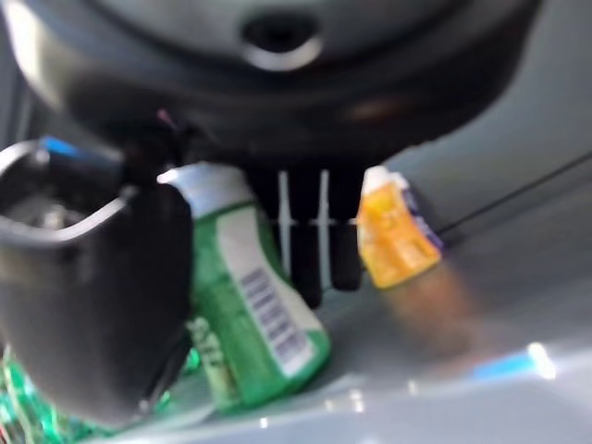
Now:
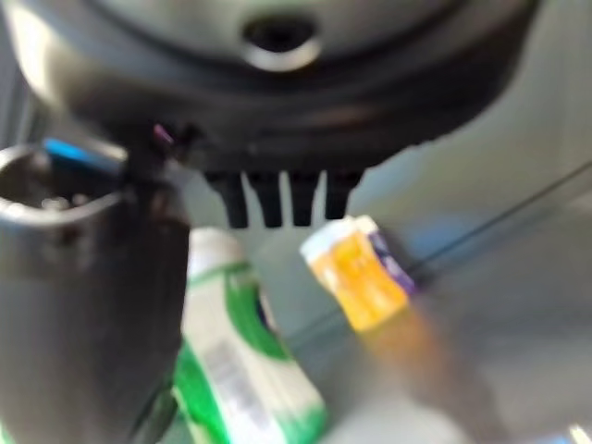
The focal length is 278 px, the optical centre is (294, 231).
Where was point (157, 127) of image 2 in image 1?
on the gripper
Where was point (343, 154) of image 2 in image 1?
on the gripper
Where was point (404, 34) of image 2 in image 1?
on the gripper
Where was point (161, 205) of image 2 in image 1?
on the gripper
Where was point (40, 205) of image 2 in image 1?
moved
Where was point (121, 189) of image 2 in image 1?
on the gripper
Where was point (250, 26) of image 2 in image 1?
on the gripper
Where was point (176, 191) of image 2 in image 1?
on the gripper
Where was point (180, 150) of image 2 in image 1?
on the gripper
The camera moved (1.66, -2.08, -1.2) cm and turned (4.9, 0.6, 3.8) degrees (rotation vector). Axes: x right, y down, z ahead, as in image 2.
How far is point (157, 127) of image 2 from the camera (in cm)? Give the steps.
Match in image 1: it moves with the camera, so can't triangulate
Depth by eye ≈ 5.9 cm
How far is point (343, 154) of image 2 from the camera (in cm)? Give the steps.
Match in image 1: it moves with the camera, so can't triangulate
Depth by eye ≈ 6.2 cm
